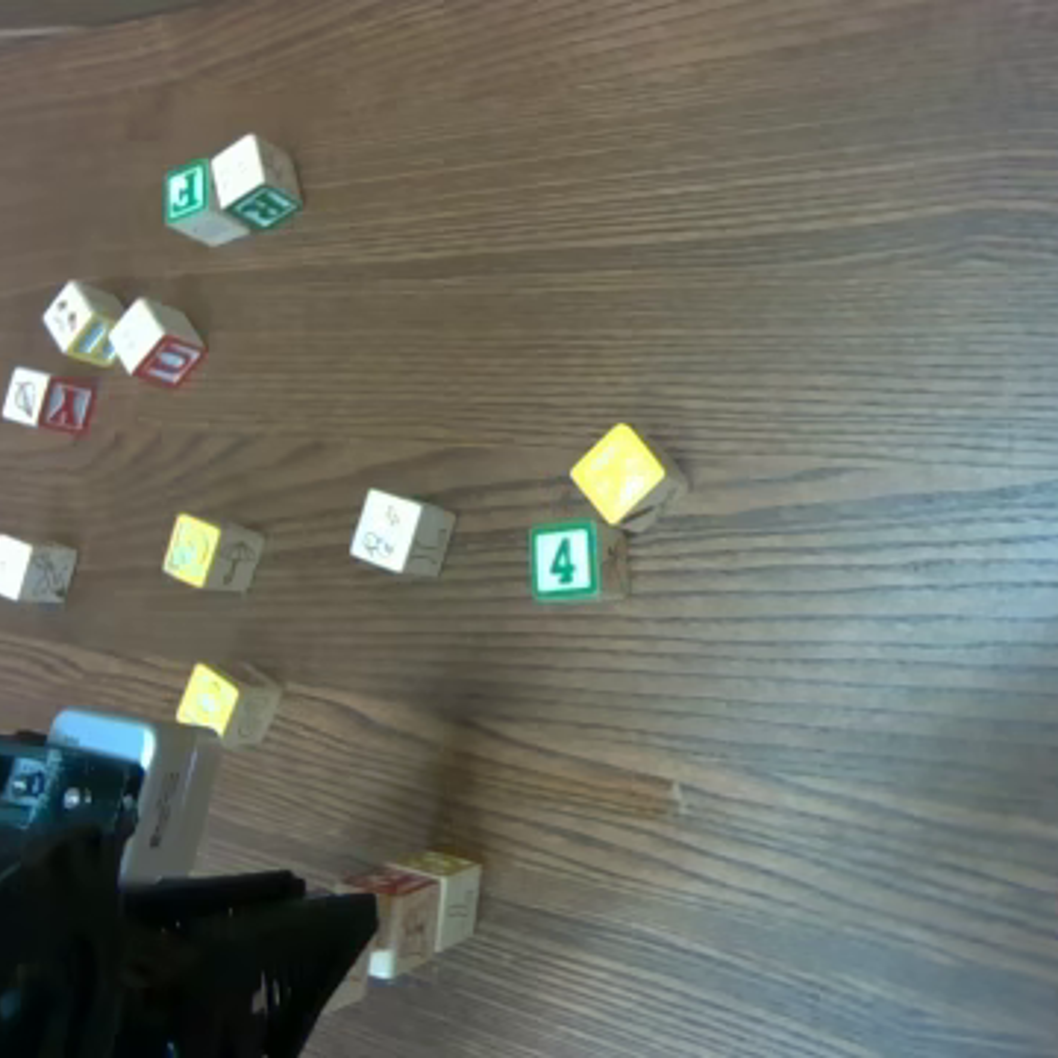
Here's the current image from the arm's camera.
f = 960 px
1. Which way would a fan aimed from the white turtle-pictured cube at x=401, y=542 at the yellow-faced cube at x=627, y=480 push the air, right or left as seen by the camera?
Right
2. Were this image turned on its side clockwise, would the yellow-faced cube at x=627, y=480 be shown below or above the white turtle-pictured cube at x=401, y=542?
Below
